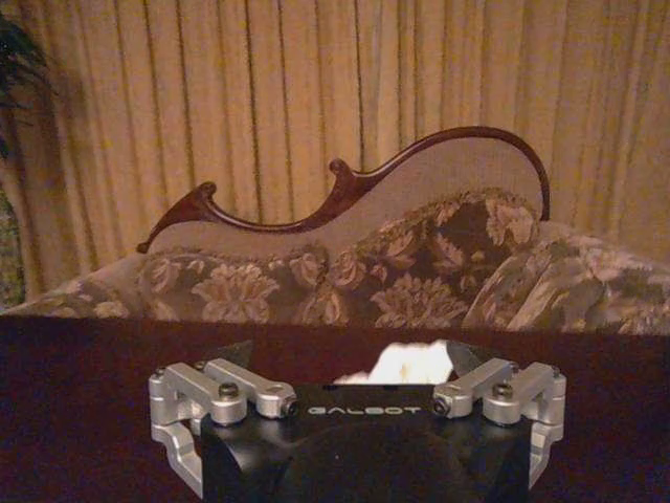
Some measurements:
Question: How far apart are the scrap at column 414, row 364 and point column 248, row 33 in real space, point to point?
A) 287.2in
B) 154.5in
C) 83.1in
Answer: C

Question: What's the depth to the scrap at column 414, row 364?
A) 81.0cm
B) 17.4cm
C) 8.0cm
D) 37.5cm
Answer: D

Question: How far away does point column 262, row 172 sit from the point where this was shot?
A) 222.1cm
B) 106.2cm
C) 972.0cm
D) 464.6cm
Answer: A

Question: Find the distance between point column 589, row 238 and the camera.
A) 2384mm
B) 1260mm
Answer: B

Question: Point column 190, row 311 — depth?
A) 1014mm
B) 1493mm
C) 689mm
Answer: B

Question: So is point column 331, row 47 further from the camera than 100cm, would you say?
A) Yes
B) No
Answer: A

